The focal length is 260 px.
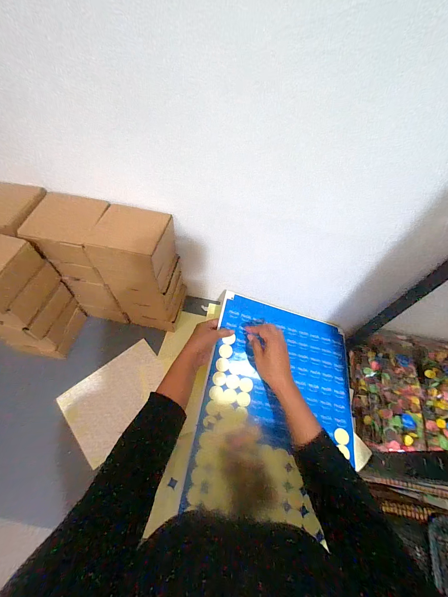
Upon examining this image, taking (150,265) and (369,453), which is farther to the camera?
(369,453)

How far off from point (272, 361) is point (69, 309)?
42.6 cm

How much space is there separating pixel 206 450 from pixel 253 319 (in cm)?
28.5

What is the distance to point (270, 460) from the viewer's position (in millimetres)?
504

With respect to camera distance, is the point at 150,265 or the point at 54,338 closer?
the point at 150,265

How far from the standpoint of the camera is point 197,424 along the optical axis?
0.52 meters

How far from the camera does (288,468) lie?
496mm

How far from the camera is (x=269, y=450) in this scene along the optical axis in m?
0.51

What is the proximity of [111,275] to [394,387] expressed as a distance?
61.3 cm

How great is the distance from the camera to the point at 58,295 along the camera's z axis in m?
0.49

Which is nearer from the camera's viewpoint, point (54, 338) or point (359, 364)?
point (54, 338)

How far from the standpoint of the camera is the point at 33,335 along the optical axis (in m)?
0.46

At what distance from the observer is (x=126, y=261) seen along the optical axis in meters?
0.42

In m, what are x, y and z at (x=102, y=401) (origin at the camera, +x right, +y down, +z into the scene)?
(-0.252, 0.214, 0.539)

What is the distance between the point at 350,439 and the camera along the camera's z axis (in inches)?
20.67

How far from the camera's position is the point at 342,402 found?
0.56 m

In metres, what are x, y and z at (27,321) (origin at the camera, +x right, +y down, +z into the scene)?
(-0.331, 0.039, 0.436)

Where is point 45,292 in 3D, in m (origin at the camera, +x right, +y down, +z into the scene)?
(-0.315, -0.011, 0.458)

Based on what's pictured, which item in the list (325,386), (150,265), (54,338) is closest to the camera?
(150,265)

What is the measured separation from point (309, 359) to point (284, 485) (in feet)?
0.81

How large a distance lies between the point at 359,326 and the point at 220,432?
39.6 centimetres

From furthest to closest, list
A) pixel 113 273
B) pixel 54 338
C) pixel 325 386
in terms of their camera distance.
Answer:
pixel 325 386 > pixel 54 338 > pixel 113 273

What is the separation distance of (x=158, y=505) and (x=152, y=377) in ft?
0.74
